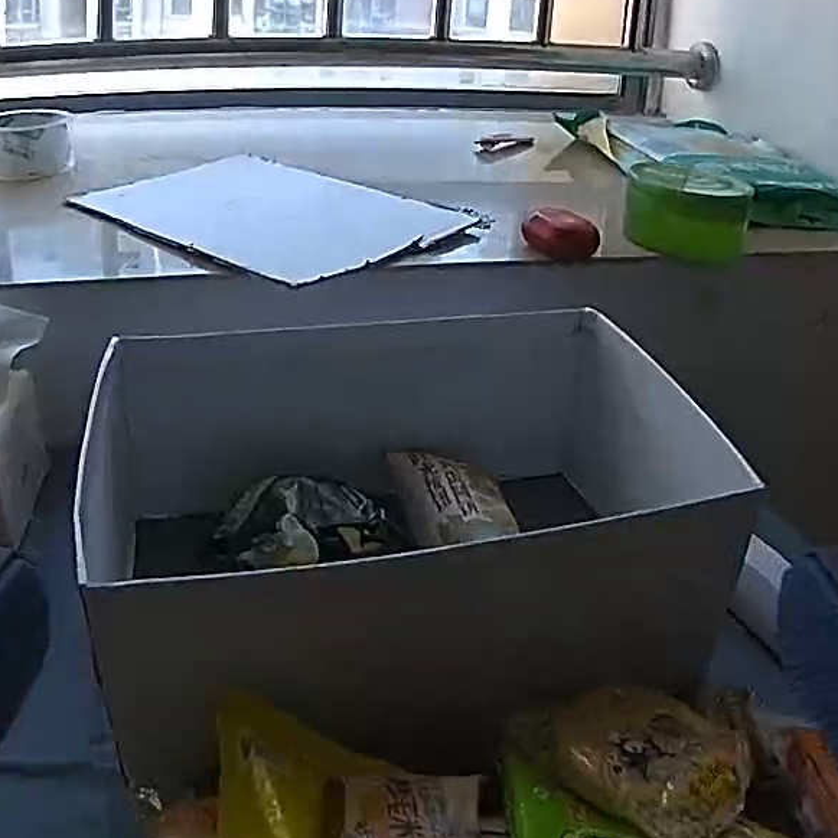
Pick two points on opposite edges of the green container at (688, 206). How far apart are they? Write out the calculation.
Actual size ≈ 9.7 cm
Edge pixels: (625, 207), (749, 214)
Apparent size = √((749 − 625)² + (214 − 207)²) = 124 px
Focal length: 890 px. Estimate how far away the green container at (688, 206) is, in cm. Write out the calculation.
Depth = focal length × actual size / apparent size = 890 × 9.7 / 124 = 69.6 cm
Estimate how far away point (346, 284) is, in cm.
57.8
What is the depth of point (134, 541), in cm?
47.0
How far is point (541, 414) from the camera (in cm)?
55.7
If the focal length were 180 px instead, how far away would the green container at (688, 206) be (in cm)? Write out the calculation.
Depth = focal length × actual size / apparent size = 180 × 9.7 / 124 = 14.1 cm
